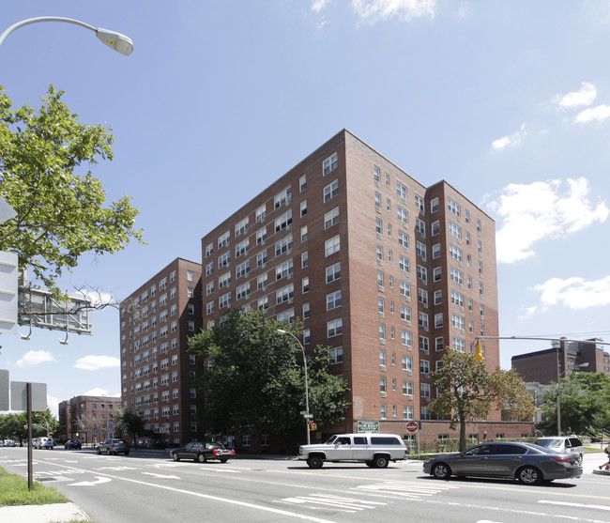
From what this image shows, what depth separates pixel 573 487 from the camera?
16.7 metres

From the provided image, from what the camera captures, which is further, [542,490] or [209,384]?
[209,384]

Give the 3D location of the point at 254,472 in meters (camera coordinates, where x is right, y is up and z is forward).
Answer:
(-2.39, -10.05, 24.84)

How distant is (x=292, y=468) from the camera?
28.5 meters

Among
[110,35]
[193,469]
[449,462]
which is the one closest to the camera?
[110,35]

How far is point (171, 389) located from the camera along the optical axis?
3105 inches

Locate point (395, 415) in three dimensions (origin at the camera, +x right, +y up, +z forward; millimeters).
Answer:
(8153, -13855, 47000)

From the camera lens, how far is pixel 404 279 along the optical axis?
5194 centimetres

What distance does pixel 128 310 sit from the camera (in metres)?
17.0

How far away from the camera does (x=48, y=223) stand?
16.5 metres

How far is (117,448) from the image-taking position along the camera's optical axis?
55.7m

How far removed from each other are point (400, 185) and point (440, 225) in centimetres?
662

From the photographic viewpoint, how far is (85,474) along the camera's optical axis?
87.1 ft

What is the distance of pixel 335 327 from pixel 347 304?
2.54m

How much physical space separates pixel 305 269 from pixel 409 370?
14.0m

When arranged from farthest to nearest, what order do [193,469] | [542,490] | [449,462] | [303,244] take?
1. [303,244]
2. [193,469]
3. [449,462]
4. [542,490]

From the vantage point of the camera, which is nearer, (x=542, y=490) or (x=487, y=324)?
(x=542, y=490)

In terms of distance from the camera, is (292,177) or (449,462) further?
(292,177)

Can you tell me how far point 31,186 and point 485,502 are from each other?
50.4 ft

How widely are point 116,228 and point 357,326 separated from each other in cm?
2980

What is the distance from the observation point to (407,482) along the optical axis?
1891 centimetres

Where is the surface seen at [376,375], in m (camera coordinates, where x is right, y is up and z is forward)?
(6.28, -9.94, 45.69)

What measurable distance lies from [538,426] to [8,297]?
256 feet
